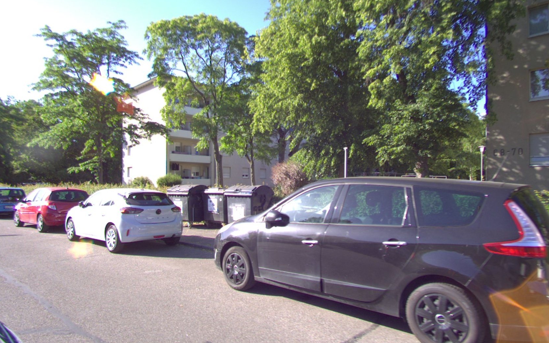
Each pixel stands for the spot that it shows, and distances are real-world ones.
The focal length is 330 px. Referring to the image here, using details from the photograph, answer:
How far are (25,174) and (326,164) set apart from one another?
154 ft

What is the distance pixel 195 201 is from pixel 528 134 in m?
14.4

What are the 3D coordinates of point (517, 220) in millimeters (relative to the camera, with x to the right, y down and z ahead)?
(2048, 405, 2784)

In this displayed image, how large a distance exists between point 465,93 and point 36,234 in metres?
14.7

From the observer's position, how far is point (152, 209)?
7.48 m

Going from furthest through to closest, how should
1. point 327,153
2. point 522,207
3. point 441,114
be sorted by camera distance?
point 327,153 > point 441,114 > point 522,207

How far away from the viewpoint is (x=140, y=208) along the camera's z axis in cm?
736

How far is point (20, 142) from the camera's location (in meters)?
41.4

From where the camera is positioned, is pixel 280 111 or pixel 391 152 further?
pixel 280 111

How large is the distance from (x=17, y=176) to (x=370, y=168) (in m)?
52.8

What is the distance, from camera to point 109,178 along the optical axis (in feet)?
155

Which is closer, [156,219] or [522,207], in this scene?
[522,207]

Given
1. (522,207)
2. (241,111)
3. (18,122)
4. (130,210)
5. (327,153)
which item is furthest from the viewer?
(18,122)

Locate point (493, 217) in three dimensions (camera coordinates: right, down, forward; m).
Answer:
(1.93, 0.39, 2.91)

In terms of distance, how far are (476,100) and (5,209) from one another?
794 inches

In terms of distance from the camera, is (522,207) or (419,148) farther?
(419,148)

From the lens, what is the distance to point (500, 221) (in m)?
2.77

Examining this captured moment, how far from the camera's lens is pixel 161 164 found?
36.5 m

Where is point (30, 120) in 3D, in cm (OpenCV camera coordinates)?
(-3658, -751, 4847)

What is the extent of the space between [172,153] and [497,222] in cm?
3742

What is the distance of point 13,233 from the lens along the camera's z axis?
10620mm

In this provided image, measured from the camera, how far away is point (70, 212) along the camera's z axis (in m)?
9.00

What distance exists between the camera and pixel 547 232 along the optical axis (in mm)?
2723
